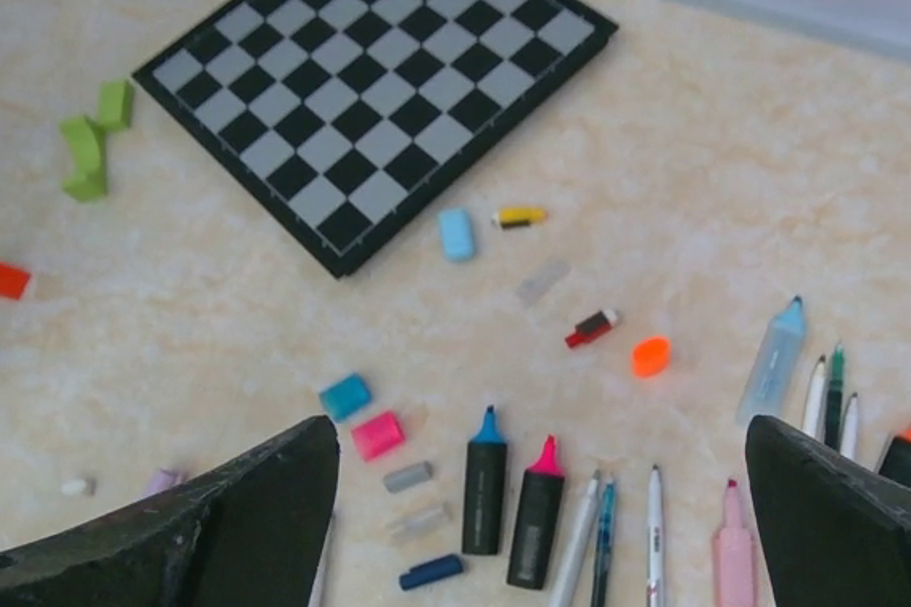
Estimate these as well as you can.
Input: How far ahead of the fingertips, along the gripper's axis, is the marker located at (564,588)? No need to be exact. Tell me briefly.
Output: About 8 cm.
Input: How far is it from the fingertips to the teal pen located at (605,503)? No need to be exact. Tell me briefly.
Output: Approximately 32 cm.
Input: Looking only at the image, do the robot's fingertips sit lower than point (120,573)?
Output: No.
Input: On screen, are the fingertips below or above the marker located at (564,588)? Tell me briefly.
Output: The fingertips appear above the marker located at (564,588) in the picture.
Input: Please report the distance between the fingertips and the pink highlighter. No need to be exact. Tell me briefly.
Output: roughly 33 cm
